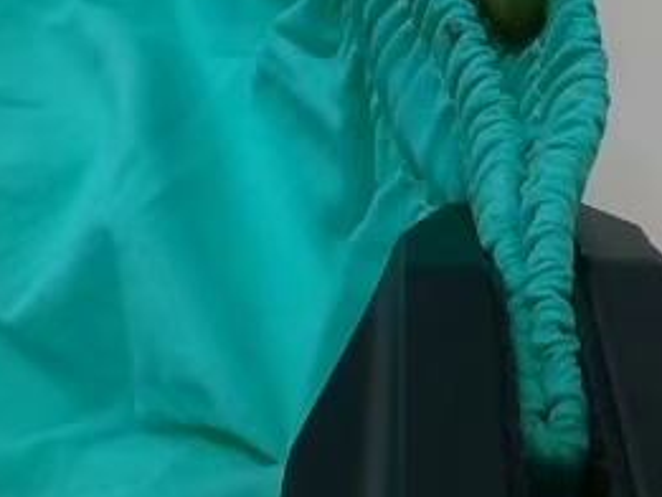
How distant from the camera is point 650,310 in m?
0.069

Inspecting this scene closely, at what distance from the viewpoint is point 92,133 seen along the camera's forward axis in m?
0.189

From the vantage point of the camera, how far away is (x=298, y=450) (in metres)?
0.064

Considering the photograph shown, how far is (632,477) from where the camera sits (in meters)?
0.061

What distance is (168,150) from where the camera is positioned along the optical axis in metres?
0.178

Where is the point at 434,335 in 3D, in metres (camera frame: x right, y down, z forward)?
(0.007, 0.006, 0.066)

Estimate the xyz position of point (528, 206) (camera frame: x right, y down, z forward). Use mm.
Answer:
(15, -3, 77)

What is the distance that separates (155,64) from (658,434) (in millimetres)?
145

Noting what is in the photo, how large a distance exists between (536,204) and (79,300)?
10.8cm

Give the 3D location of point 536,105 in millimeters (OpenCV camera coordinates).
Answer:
(18, -13, 87)

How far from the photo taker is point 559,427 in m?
0.068

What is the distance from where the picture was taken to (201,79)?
186 mm

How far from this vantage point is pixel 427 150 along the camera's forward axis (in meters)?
0.098

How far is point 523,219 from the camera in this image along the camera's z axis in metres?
0.077

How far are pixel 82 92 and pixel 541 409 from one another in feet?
0.478
